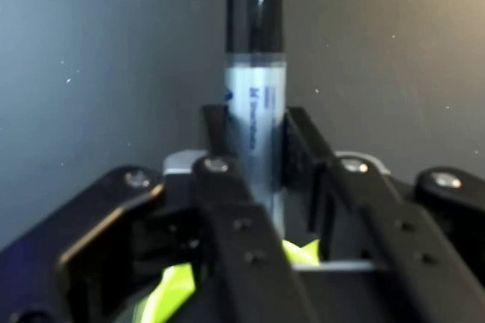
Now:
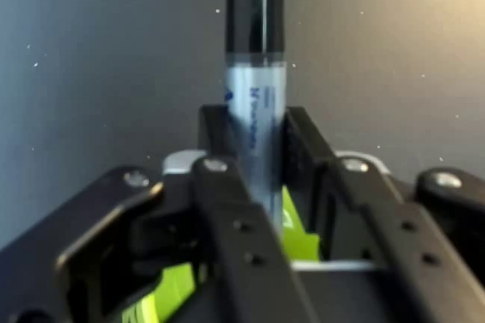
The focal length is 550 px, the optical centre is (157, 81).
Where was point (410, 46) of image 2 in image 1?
[436, 74]
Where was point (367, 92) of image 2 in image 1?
[385, 121]
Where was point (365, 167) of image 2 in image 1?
on the gripper
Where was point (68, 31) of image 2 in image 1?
[99, 45]
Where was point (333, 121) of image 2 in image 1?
[347, 148]
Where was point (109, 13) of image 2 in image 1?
[138, 28]
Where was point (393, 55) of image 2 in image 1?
[417, 83]
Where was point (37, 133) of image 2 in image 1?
[64, 146]
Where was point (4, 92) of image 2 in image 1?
[36, 105]
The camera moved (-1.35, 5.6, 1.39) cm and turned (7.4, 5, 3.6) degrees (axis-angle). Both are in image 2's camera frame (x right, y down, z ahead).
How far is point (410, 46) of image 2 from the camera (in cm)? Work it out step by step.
Same point in image 1: (436, 74)
Lens distortion: small
Without the rotation = (436, 74) rotated by (-7.4, -5, -3.6) degrees = (380, 129)
Parallax in y = 129 - 46 = 83 px
Pixels from centre = 129 - 81 = 48 px
Depth = (focal length · move down - pixels from centre · move ahead) / parallax = (550 · 5.6 - 48 · 1.39) / 83 = (3080 - 66.72) / 83 = 3013.28 / 83 = 36.3 cm
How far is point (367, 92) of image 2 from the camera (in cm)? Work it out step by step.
Same point in image 1: (385, 121)
Lens distortion: small
Without the rotation = (385, 121) rotated by (-7.4, -5, -3.6) degrees = (338, 178)
Parallax in y = 178 - 92 = 86 px
Pixels from centre = 178 - 81 = 97 px
Depth = (focal length · move down - pixels from centre · move ahead) / parallax = (550 · 5.6 - 97 · 1.39) / 86 = (3080 - 134.83) / 86 = 2945.17 / 86 = 34.2 cm
